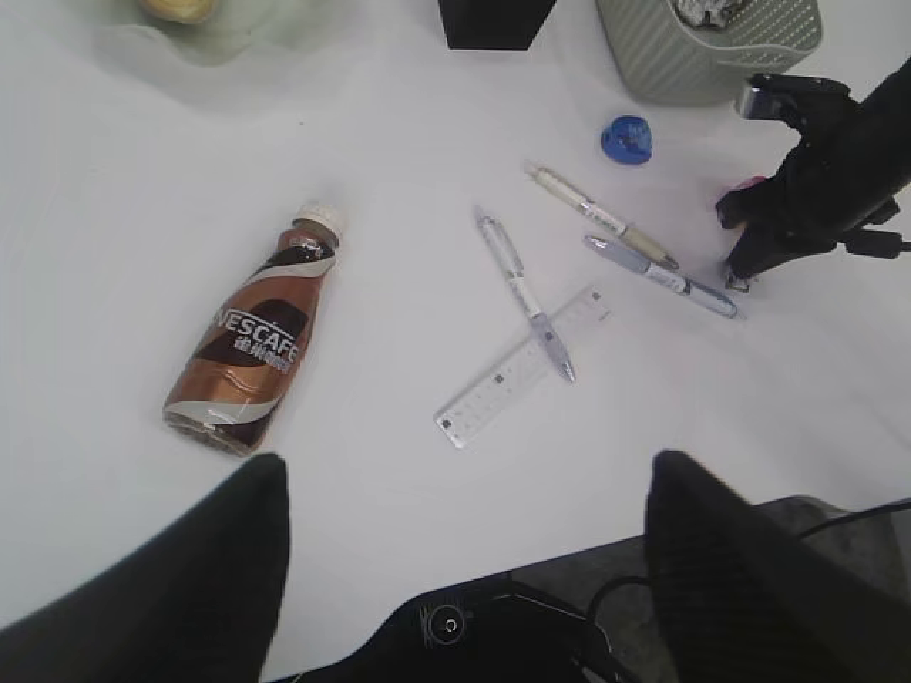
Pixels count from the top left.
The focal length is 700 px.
The bottle at <225, 397> lies at roughly 383 mm from the camera.
The lateral move that lines the hand up with the bottle at <225, 397> is 130 mm left.
